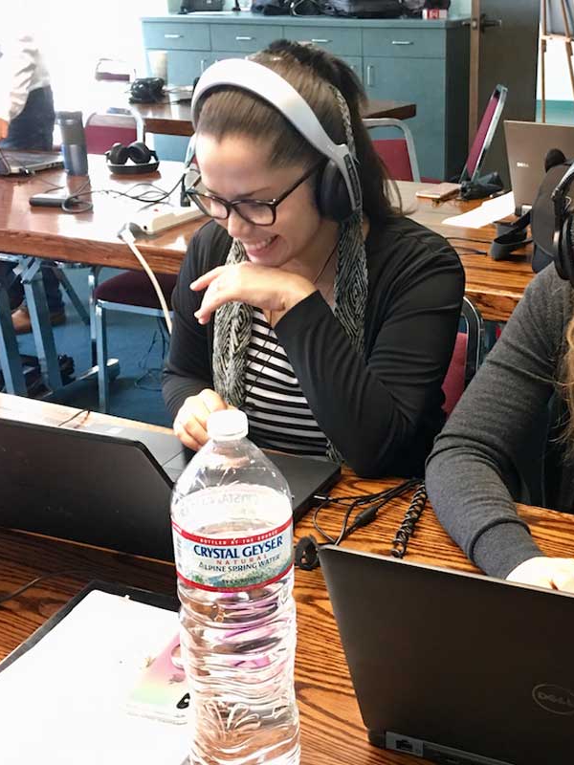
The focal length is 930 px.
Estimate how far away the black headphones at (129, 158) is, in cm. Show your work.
Edge pixels: (106, 162), (156, 156)
Actual size ≈ 15.4 cm
Size in the image = sqrt((156 - 106)^2 + (162 - 156)^2) = 50 px
Distance = focal length * actual size / size in the image = 930 * 15.4 / 50 = 286.4 cm
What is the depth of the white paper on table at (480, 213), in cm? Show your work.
Edge pixels: (442, 224), (514, 193)
Actual size ≈ 20.6 cm
Size in the image = sqrt((514 - 442)^2 + (224 - 193)^2) = 78 px
Distance = focal length * actual size / size in the image = 930 * 20.6 / 78 = 245.6 cm
